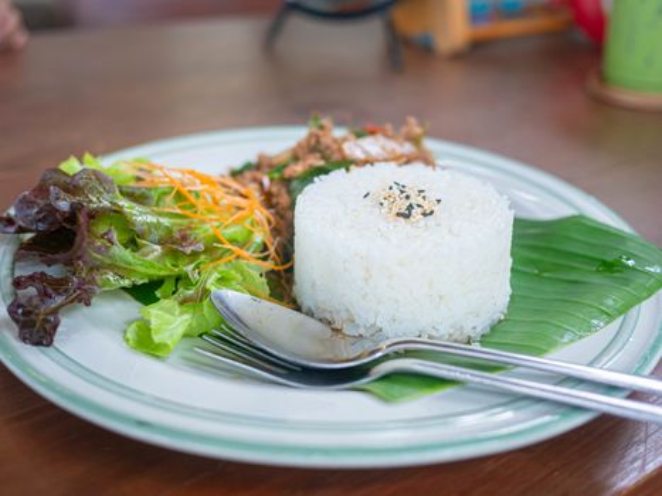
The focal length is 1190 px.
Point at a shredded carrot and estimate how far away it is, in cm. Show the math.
Location: (216, 209)
Opposite edges: (126, 162), (291, 264)
Size in pixels = √((291 − 126)² + (264 − 162)²) = 194 px
Physical size ≈ 8.2 cm
Depth = focal length × physical size / size in pixels = 1190 × 8.2 / 194 = 50.3 cm
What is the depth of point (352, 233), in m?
0.46
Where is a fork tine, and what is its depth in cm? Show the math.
Location: (251, 349)
Opposite edges: (211, 330), (299, 369)
Size in pixels = √((299 − 211)² + (369 − 330)²) = 96 px
Physical size ≈ 3.4 cm
Depth = focal length × physical size / size in pixels = 1190 × 3.4 / 96 = 42.1 cm
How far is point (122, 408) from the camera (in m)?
0.37
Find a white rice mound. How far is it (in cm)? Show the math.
Location: (403, 254)
Opposite edges: (295, 245), (508, 265)
Size in pixels = √((508 − 295)² + (265 − 245)²) = 214 px
Physical size ≈ 8.2 cm
Depth = focal length × physical size / size in pixels = 1190 × 8.2 / 214 = 45.6 cm
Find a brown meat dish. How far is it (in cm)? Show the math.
Location: (328, 158)
Opposite edges: (258, 192), (420, 125)
Size in pixels = √((420 − 258)² + (192 − 125)²) = 175 px
Physical size ≈ 8.1 cm
Depth = focal length × physical size / size in pixels = 1190 × 8.1 / 175 = 55.1 cm
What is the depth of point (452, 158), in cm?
57.5
